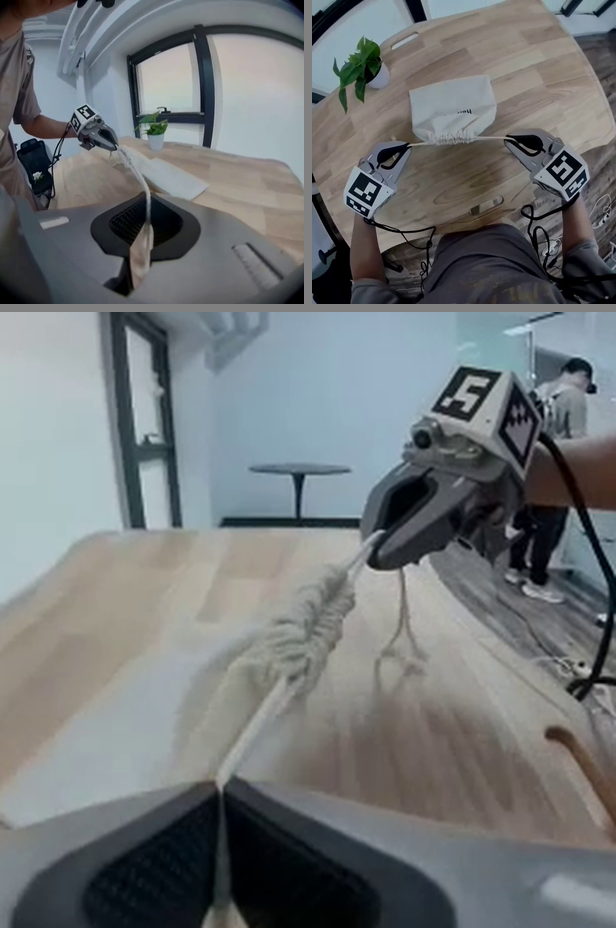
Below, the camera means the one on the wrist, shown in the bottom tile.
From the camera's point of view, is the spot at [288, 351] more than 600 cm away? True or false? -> False
